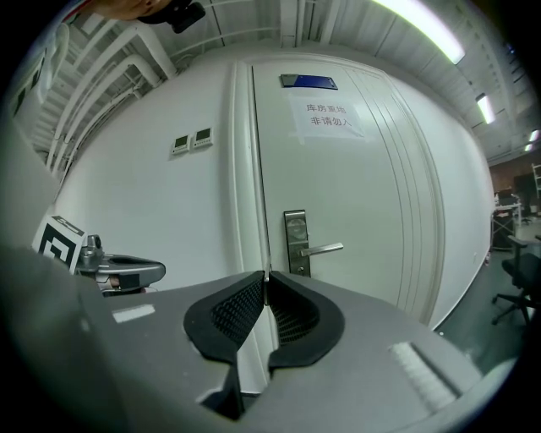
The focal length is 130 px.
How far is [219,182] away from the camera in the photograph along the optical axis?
0.415 meters

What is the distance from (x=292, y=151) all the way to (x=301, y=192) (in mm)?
145

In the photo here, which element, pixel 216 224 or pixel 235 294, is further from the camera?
pixel 216 224

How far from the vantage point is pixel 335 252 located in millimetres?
383

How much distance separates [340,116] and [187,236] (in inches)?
29.77

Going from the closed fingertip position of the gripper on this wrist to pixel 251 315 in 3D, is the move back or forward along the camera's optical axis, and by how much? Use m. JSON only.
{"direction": "back", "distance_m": 0.026}

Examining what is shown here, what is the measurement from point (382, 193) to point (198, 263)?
0.721 metres

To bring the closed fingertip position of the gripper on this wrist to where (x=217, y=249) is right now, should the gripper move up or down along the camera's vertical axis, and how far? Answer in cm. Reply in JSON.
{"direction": "down", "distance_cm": 6.9}

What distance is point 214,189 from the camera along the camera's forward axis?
0.414 m

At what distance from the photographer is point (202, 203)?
414 millimetres

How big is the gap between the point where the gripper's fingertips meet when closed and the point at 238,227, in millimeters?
293

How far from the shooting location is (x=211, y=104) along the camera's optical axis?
0.440 meters

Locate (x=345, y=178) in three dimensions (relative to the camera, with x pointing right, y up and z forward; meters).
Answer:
(0.257, 0.122, 0.395)

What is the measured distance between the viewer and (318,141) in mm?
406

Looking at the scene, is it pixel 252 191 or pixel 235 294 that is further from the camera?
pixel 252 191

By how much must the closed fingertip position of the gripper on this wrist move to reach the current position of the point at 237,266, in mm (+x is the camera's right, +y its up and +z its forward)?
(-94, -112, 264)

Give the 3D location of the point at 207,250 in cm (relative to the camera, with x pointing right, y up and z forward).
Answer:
(-21.6, -12.8, 40.3)

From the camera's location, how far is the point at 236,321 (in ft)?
0.211

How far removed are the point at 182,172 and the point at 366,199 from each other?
692 mm

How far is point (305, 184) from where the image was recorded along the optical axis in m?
0.400

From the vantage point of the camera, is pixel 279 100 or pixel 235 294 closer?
pixel 235 294

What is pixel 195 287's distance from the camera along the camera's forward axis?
0.212ft

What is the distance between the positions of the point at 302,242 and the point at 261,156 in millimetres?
313

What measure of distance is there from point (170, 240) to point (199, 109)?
58.5 centimetres

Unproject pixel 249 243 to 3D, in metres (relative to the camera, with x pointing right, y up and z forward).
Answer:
(-0.065, -0.093, 0.390)
